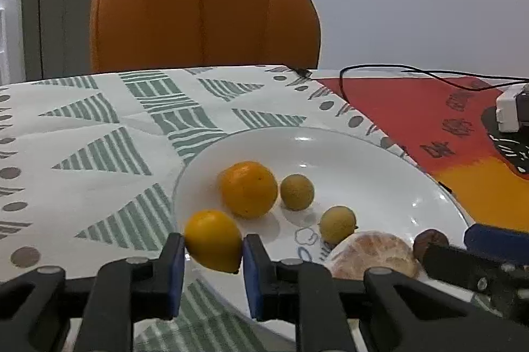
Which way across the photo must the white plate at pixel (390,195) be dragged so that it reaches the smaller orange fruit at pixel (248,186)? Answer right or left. Left.
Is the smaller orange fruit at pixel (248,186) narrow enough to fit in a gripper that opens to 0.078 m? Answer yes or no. Yes.
